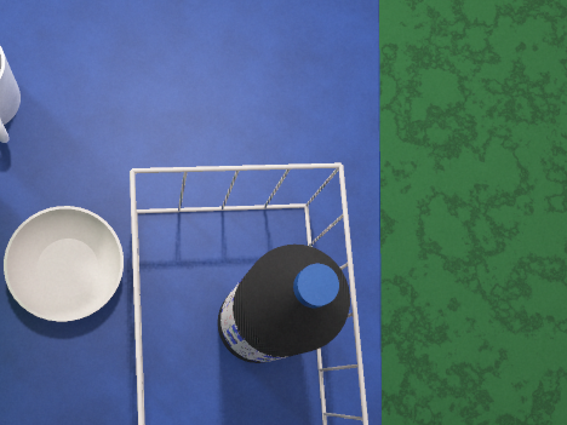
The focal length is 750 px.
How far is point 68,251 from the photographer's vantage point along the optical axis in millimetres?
807

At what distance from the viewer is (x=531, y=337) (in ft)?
5.47

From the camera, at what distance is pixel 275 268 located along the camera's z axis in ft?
1.90

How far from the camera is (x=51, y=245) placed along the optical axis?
805 mm

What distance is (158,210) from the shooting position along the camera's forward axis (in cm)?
83.3

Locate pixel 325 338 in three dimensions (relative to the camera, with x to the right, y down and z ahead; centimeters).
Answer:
(3.3, 9.9, 59.2)

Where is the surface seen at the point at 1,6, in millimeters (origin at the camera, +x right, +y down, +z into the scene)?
(-326, -239, 861)

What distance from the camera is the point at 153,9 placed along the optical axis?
2.930 feet

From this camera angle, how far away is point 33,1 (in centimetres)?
86.9

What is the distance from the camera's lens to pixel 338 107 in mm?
905

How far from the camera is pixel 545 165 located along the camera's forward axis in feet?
5.81

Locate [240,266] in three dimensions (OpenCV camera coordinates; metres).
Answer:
(-0.048, 0.061, 0.840)
